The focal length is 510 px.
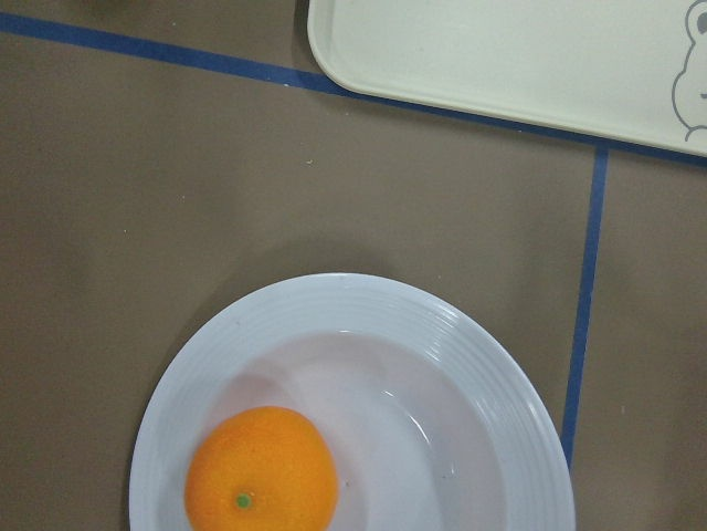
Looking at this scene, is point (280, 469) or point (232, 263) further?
point (232, 263)

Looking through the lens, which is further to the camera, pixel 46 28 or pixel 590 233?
pixel 590 233

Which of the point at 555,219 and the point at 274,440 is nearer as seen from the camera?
the point at 274,440

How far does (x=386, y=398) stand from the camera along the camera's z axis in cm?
29.8

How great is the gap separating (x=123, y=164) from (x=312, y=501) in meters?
0.209

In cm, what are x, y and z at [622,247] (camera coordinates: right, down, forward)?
(18.2, -1.4, 34.7)

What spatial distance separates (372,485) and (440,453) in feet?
0.149

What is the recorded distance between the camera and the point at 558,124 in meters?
0.324

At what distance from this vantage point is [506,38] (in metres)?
0.325

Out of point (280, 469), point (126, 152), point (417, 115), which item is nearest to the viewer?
point (280, 469)

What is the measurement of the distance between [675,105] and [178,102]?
0.326 metres

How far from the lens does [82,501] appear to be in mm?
283

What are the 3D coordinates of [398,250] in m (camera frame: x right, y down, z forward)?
(0.028, -0.011, 0.316)

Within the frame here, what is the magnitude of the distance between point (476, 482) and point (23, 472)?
10.21 inches

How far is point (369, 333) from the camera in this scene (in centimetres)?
28.5

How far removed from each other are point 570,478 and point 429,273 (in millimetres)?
170

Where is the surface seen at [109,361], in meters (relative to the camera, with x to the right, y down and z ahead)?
(-0.135, 0.052, 0.284)

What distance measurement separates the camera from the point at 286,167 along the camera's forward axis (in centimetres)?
30.1

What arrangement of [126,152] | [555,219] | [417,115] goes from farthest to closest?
[555,219] > [417,115] > [126,152]

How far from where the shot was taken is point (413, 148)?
31.6cm

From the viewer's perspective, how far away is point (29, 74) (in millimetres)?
273

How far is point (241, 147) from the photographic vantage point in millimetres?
296

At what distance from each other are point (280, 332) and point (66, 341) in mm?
116
